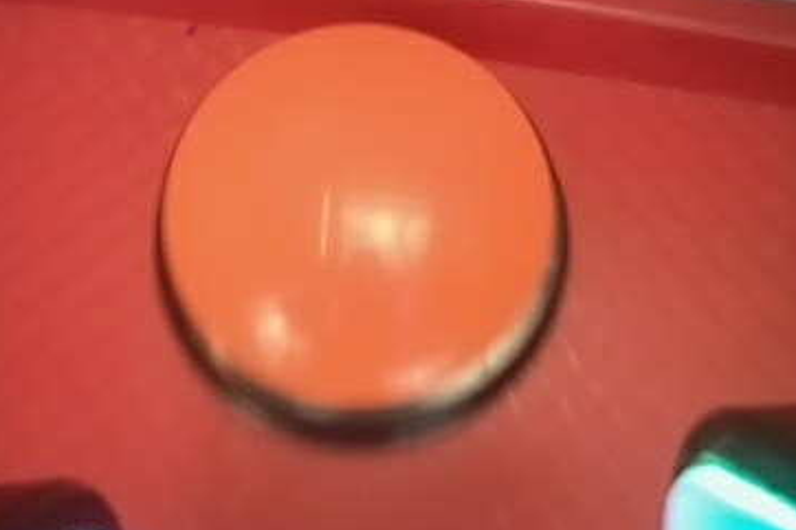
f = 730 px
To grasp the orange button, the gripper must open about 7.2 cm.
